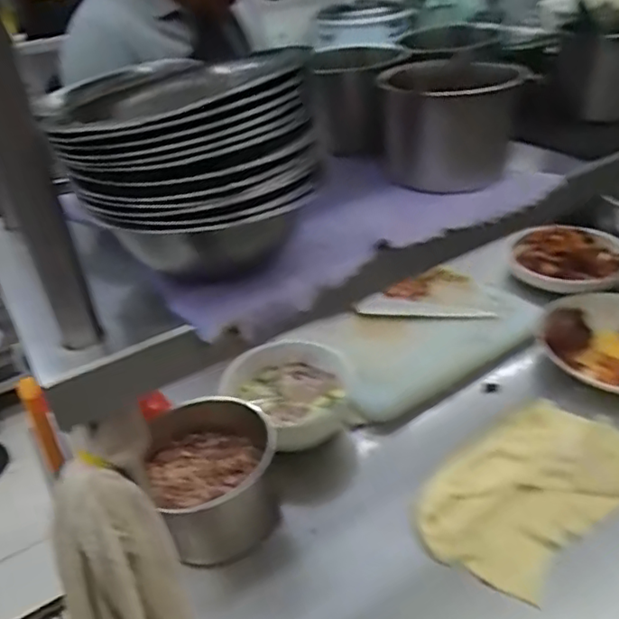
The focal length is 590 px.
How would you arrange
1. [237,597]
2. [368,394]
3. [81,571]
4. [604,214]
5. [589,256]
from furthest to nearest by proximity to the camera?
[604,214] > [589,256] > [368,394] > [237,597] > [81,571]

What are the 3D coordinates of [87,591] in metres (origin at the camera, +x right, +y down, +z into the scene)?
(-0.162, 0.205, 0.429)

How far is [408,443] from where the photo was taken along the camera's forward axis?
822mm

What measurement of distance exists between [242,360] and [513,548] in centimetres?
46.2

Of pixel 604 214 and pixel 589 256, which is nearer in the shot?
pixel 589 256

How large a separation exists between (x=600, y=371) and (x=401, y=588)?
472mm

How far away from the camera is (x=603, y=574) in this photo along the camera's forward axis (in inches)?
25.81

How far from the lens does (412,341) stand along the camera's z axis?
101.6cm

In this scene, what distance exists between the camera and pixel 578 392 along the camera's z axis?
2.949ft

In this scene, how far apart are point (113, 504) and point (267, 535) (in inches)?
13.66

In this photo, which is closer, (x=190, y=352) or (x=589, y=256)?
(x=190, y=352)

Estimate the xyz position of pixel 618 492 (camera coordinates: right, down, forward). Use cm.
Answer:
(39.0, 23.1, 74.6)

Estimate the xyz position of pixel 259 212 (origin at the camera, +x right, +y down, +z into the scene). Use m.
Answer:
(-0.031, -0.060, 0.364)

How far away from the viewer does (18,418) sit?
2.098m

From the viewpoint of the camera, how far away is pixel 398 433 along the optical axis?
85.0 centimetres

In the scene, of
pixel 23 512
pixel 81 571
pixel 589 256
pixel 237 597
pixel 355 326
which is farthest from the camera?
pixel 23 512

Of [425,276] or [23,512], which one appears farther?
[23,512]

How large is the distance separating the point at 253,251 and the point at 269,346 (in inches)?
20.63

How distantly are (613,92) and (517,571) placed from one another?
54.3 centimetres

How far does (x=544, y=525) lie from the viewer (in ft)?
2.297

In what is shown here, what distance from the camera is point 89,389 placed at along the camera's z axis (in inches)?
13.86

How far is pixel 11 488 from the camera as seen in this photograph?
1.821 metres

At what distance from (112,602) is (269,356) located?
0.529m
